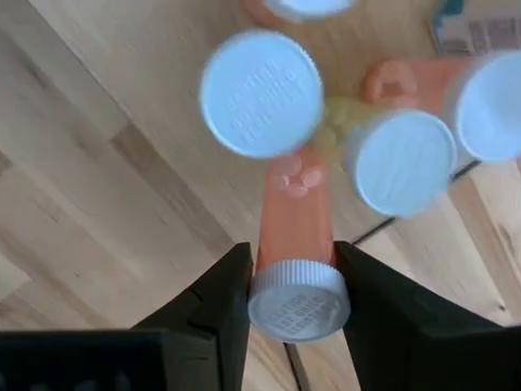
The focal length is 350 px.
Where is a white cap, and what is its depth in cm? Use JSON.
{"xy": [262, 88], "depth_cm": 6.9}
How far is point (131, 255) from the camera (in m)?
0.19
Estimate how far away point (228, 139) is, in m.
0.07
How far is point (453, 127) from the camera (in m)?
0.08
